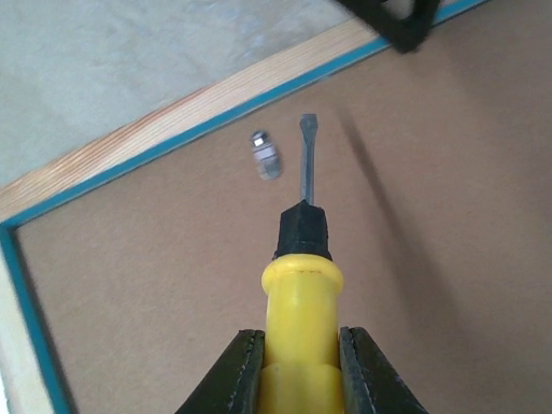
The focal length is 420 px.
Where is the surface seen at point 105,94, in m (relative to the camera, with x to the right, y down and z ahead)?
(-0.082, -0.054, 0.206)

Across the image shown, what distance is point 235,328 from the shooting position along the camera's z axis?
0.570 feet

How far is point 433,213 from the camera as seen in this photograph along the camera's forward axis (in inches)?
6.64

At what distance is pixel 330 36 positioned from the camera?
18.7 cm

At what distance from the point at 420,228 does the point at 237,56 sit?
0.116m

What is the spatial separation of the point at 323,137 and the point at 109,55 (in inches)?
4.54

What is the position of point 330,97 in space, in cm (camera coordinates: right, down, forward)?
(2.4, -4.8, 18.5)

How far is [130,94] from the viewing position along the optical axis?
0.672ft

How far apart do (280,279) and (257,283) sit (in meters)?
0.082

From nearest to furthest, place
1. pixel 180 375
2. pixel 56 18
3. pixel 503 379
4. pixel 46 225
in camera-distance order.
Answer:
pixel 503 379 → pixel 180 375 → pixel 46 225 → pixel 56 18

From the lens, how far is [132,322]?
18.1 centimetres

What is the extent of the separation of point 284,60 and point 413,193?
8.3 centimetres

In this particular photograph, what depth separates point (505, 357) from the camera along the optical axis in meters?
0.155

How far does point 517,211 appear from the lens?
0.164 meters

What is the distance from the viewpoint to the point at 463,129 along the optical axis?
17.3 cm

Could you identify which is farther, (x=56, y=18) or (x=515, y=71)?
(x=56, y=18)

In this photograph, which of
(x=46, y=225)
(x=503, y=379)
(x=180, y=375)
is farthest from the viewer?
(x=46, y=225)

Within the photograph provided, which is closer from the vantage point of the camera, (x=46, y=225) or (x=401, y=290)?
(x=401, y=290)

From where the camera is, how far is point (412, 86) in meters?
0.180

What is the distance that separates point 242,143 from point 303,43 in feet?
0.174

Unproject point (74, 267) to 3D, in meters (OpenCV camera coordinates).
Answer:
(-0.088, 0.027, 0.190)

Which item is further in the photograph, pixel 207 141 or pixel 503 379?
pixel 207 141

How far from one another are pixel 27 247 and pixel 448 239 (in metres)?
0.182
